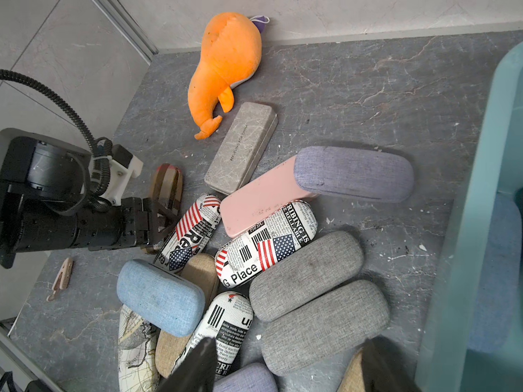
Say how far the tool tip is from the pink case at (x=255, y=201). -> Something like 28.6 centimeters.
Say how far the tool tip is from the grey-brown case at (x=239, y=154). -> Something like 35.6 centimeters.
